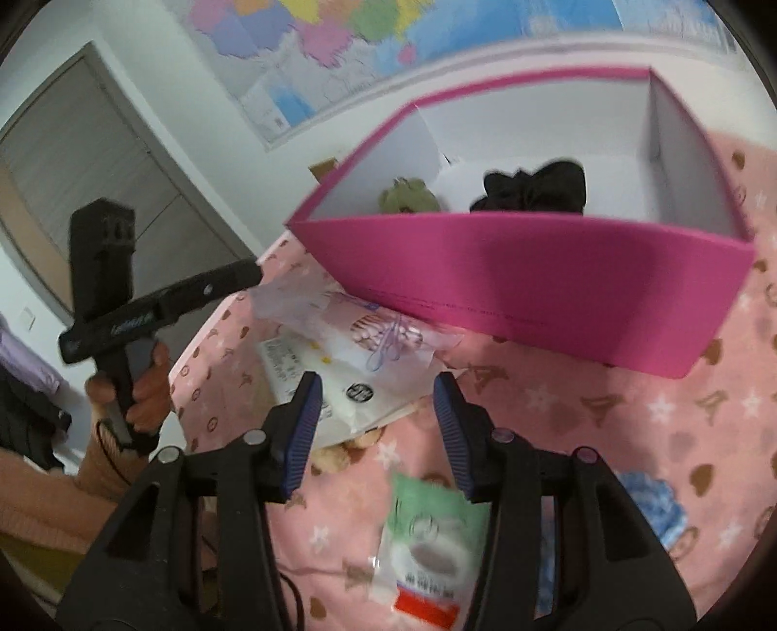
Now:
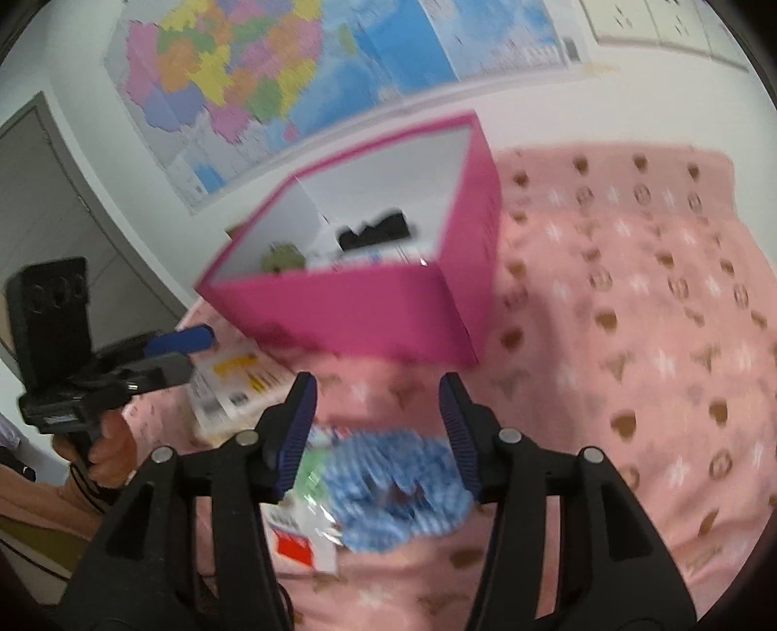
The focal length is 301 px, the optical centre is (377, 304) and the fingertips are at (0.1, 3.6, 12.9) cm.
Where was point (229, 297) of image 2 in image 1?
[331, 238]
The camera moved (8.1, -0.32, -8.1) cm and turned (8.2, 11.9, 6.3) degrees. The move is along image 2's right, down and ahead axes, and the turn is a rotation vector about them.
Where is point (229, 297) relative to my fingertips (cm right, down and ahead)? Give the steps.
In image 1: (331, 238)
Lens distortion: too large to triangulate
Depth by eye ≈ 26.4 cm
Right of the camera ≈ -14.2 cm
Down from the camera ≈ -0.7 cm
From the fingertips = (right, down, depth) - fingertips = (-14.2, -0.7, 26.4) - (0.1, 3.6, 12.9) = (-14.3, -4.3, 13.5) cm
Would the fingertips close on that exact spot? no
